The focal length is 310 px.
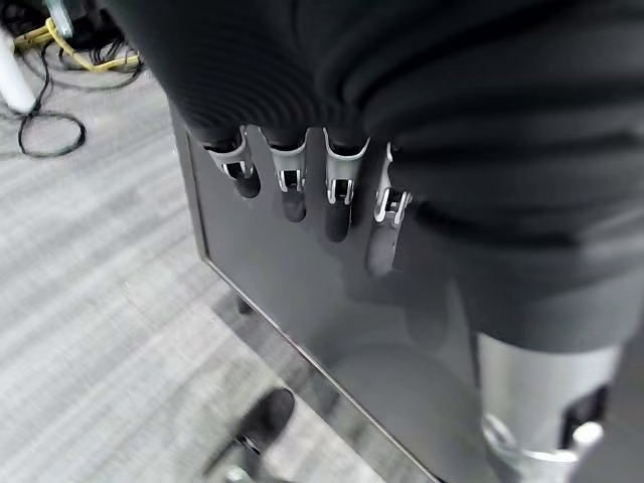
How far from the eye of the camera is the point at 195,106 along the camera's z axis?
7.9 cm

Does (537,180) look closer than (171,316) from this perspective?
Yes

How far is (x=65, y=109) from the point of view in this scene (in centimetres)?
74.9

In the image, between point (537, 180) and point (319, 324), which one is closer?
point (537, 180)

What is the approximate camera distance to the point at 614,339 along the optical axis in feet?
0.216

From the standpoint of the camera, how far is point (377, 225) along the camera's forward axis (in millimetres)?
180

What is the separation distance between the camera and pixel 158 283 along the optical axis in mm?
646

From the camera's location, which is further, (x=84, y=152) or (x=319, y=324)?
(x=84, y=152)

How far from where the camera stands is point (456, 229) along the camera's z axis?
6.7 centimetres

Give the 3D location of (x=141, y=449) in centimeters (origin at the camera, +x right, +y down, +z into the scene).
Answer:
(-31.3, 31.9, 53.1)

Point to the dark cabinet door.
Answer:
(301, 303)

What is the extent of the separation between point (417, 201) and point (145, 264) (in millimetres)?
705

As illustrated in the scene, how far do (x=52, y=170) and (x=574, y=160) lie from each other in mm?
917

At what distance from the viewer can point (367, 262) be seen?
0.681 feet

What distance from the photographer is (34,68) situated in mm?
760

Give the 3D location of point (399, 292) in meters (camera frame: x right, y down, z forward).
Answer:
(0.047, 0.021, 0.205)

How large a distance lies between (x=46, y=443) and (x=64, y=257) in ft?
1.086

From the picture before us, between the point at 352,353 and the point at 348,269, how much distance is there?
0.114 meters
